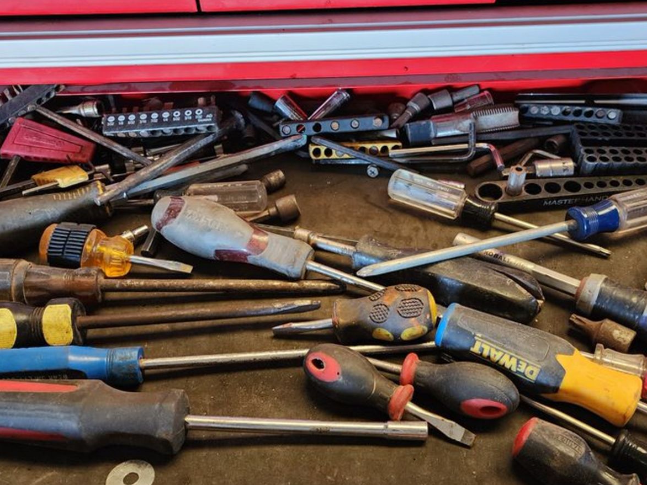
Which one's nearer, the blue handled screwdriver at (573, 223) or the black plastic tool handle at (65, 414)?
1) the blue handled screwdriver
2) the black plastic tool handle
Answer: 2)
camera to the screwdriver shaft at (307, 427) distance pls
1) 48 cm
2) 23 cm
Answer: 1)
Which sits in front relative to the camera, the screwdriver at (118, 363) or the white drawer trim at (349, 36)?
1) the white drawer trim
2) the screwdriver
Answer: 2)
